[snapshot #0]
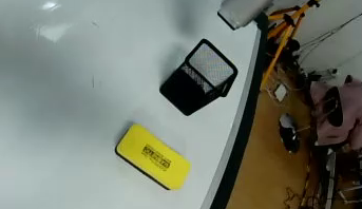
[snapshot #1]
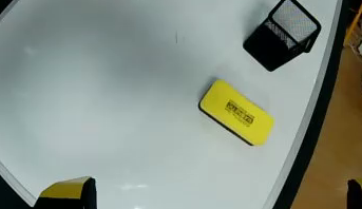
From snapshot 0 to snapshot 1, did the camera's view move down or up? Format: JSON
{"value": "down"}
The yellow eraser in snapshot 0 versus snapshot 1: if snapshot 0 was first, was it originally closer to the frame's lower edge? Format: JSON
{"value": "yes"}
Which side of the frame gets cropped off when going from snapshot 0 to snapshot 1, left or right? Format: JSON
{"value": "right"}
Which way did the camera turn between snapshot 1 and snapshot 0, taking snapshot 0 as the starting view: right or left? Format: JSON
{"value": "left"}
